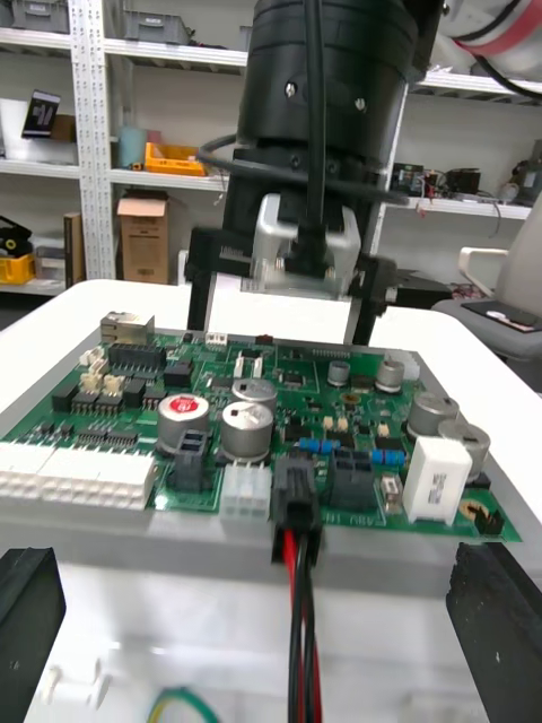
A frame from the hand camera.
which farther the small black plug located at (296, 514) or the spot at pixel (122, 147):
the spot at pixel (122, 147)
